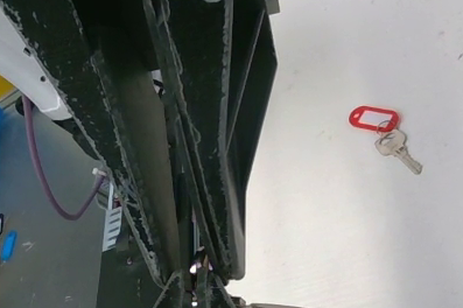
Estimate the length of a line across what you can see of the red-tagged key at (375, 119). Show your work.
Physical span ≈ 4.7 cm
Edge pixels: (350, 114), (398, 124)
Span in the image = √((398 − 350)² + (124 − 114)²) = 49 px
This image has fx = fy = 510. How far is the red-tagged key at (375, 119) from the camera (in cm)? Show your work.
Depth = focal length × physical span / span in the image = 510 × 4.7 / 49 = 48.9 cm
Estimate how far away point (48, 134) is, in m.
0.82
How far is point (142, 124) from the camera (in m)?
0.14
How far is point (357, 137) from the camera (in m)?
0.46
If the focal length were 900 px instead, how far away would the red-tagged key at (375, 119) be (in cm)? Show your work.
Depth = focal length × physical span / span in the image = 900 × 4.7 / 49 = 86.3 cm
